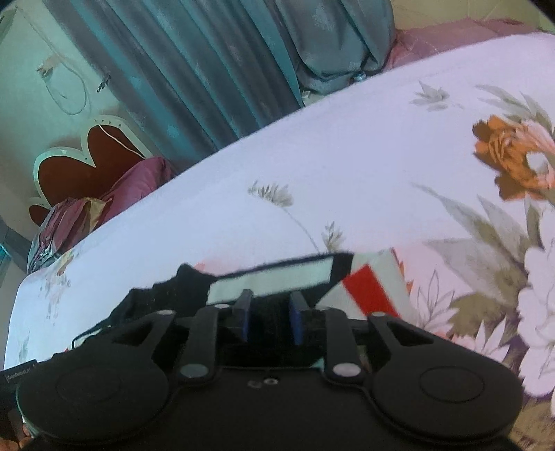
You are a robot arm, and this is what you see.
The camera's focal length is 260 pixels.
Query: checking depth order, the heart-shaped headboard at pixel (94, 156) or the spot at pixel (226, 23) nearer the camera?
Result: The spot at pixel (226, 23).
Query: checking depth order, the spot at pixel (249, 240) or the spot at pixel (87, 88) nearer the camera?
Result: The spot at pixel (249, 240).
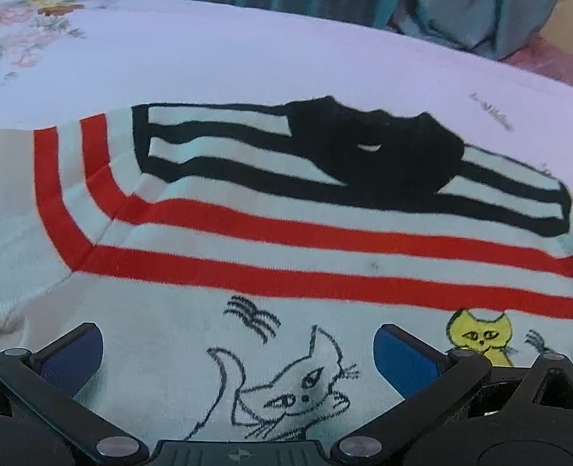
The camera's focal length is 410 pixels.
Query: checking depth order, the bed at pixel (185, 50) or the spot at pixel (506, 208) nearer the camera?
Result: The spot at pixel (506, 208).
Query: checking depth order, the spot at pixel (64, 101) or the spot at pixel (222, 211) nearer the camera?
Result: The spot at pixel (222, 211).
